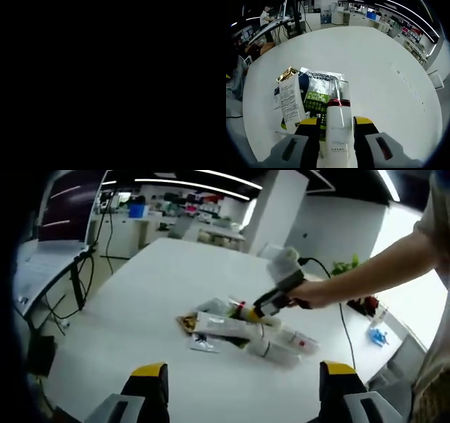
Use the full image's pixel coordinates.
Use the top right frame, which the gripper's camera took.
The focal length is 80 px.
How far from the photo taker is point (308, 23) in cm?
124.8

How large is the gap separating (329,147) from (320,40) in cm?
36.3

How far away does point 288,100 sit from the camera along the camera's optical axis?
0.12 m

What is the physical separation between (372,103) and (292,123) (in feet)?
0.55

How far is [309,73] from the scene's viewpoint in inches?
7.36

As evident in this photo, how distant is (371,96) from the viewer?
168 mm

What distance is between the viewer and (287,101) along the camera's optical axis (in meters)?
0.12

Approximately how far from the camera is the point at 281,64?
203 millimetres

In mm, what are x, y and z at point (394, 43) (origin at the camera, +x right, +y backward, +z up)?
(473, -432, 333)

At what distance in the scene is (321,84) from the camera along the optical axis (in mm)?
174

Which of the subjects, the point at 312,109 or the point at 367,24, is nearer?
the point at 312,109

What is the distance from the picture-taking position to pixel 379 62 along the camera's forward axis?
0.24m

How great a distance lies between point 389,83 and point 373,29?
699 millimetres

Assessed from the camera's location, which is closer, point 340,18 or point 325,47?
point 325,47

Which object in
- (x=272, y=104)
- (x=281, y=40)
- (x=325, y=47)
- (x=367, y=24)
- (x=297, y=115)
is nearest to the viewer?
(x=297, y=115)

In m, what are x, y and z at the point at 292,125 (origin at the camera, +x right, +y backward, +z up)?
(-0.074, -0.093, -0.068)

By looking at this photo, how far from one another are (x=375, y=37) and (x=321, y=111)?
0.54 metres
